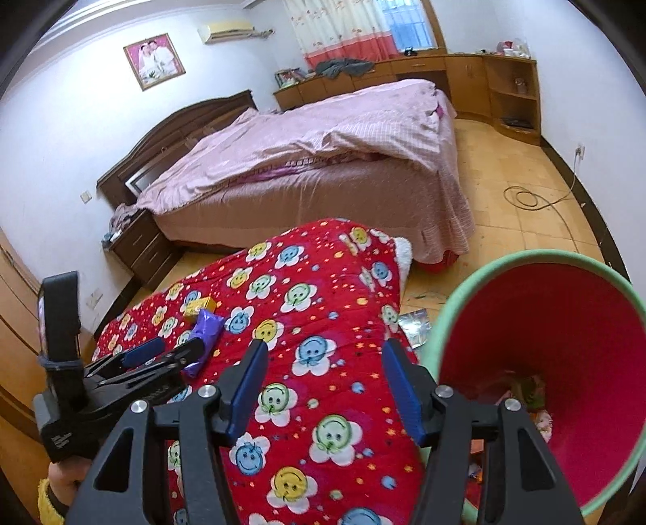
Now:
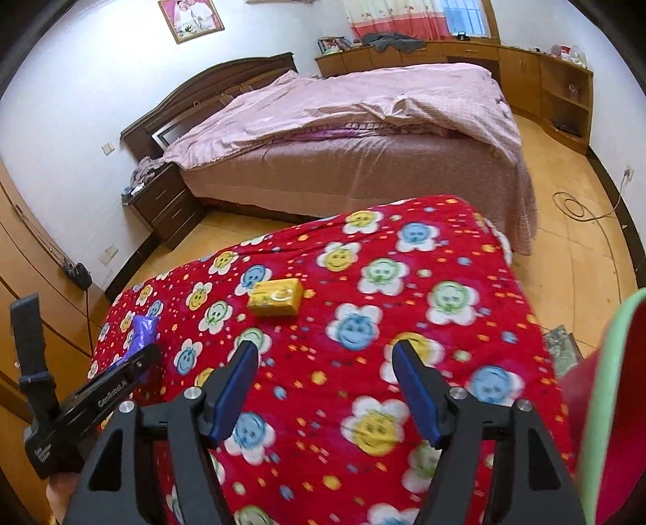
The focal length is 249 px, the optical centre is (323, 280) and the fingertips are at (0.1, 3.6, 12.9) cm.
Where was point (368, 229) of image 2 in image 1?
[260, 256]
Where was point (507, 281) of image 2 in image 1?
[346, 276]
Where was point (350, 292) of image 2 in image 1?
[240, 300]
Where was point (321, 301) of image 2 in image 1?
[224, 308]
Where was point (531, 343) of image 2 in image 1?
[353, 318]
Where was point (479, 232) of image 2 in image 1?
[335, 243]
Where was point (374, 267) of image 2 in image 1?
[256, 282]
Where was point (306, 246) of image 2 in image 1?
[222, 273]
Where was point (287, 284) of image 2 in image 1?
[204, 301]
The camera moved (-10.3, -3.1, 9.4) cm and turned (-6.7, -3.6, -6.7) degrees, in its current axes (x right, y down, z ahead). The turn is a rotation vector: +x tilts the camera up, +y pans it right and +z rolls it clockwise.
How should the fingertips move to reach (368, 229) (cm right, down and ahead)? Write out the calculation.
Same point in image 1: (260, 256)
Lens distortion: small
Without the rotation = (260, 256) rotated by (6.7, 3.6, 6.7) degrees = (280, 220)
Parallax in x = 280 - 368 = -88 px
Pixels from centre = 280 - 323 = -43 px
Depth = (focal length * move right - pixels from centre * move ahead) / parallax = (249 * (-10.3) - (-43) * 9.4) / (-88) = (-2564.7 - (-404.2)) / (-88) = -2160.5 / (-88) = 24.6 cm
Right of the camera: about 4.5 cm
Down from the camera: about -5.2 cm
Offset = (right, down, depth) - fingertips = (4.5, -5.2, 24.6) - (0.1, 3.6, 12.9) = (4.4, -8.8, 11.7) cm
Between the fingers? no
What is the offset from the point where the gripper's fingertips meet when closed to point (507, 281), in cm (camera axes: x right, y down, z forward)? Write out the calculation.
Same point in image 1: (346, 276)
Lens distortion: too large to triangulate
Depth by eye: about 15.6 cm
Right of the camera: about 14.4 cm
Down from the camera: about 0.1 cm
Offset = (right, down, depth) - fingertips = (14.4, 0.1, 15.6) - (0.1, 3.6, 12.9) = (14.3, -3.5, 2.7) cm
Between the fingers? no
